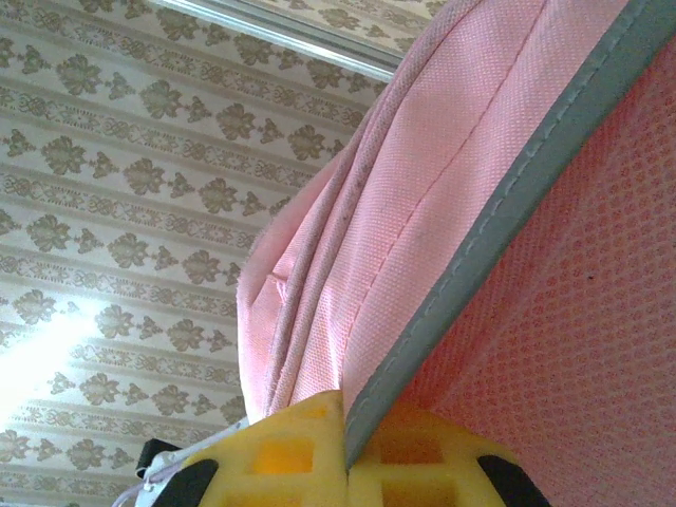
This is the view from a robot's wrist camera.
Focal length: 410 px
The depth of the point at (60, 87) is 70.0 centimetres.
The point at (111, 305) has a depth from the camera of 77.7 centimetres.
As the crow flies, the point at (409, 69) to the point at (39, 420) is 97.3 centimetres.
